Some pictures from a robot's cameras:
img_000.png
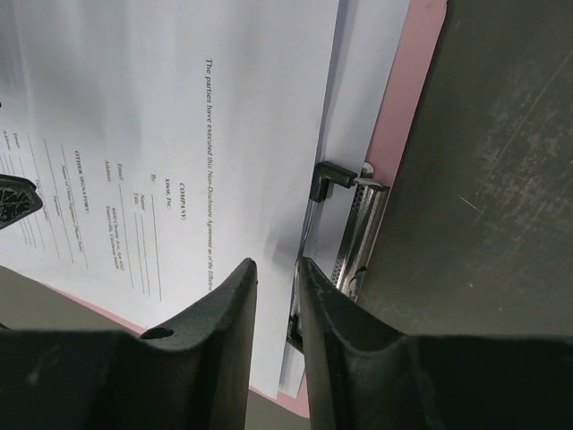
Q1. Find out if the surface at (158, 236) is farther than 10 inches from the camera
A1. no

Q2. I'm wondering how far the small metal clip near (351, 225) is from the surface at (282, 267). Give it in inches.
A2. I get 1.7 inches.

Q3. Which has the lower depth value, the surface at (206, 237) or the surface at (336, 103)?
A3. The surface at (336, 103) is nearer.

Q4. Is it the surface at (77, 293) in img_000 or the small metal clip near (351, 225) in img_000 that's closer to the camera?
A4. That would be the small metal clip near (351, 225) in img_000.

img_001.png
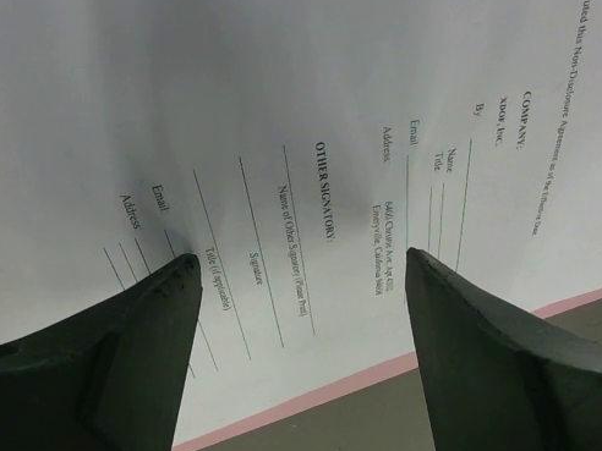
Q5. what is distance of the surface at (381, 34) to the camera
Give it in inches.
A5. It's 4.9 inches away.

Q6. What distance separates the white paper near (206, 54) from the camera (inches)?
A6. The camera is 4.5 inches from the white paper near (206, 54).

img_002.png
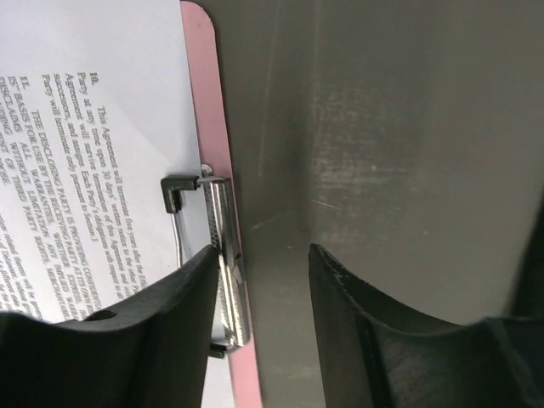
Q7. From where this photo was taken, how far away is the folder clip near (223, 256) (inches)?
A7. Somewhere near 6.0 inches.

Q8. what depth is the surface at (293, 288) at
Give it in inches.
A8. Approximately 6.5 inches.

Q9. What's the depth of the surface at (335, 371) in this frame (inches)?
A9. 3.7 inches from the camera.

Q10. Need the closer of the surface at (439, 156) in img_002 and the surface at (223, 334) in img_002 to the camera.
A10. The surface at (439, 156) in img_002, it seems.

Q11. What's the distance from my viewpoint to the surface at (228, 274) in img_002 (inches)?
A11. Somewhere near 6.1 inches.

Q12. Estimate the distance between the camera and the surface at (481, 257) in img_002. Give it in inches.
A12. Somewhere near 6.4 inches.

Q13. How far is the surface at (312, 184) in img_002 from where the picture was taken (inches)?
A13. The depth is 5.7 inches.

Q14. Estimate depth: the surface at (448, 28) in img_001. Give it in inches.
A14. It's roughly 5.1 inches from the lens.

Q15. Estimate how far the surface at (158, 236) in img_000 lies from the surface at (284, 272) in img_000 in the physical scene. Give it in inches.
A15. 3.0 inches

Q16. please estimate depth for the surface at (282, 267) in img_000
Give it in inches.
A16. 6.6 inches from the camera.

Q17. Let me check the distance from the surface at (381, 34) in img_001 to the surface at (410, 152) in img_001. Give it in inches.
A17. Somewhere around 1.6 inches.

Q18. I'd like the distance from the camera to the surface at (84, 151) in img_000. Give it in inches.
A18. It's about 7.4 inches away.

